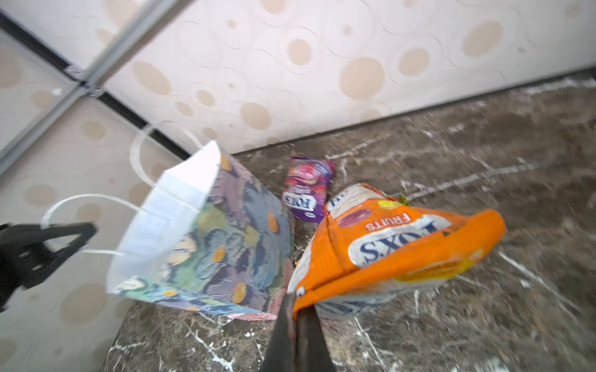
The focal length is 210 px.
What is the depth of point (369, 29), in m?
0.415
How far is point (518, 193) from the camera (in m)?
0.329
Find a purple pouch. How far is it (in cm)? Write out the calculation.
Location: (308, 190)
Edges: (299, 218), (313, 158)
Apparent size = sqrt((313 - 299)^2 + (218 - 158)^2) = 62 px
Physical size ≈ 14.1 cm
Depth = focal length * physical size / apparent size = 210 * 14.1 / 62 = 47.8 cm
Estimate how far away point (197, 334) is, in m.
0.490
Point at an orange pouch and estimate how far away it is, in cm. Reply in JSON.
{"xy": [403, 245], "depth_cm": 8.6}
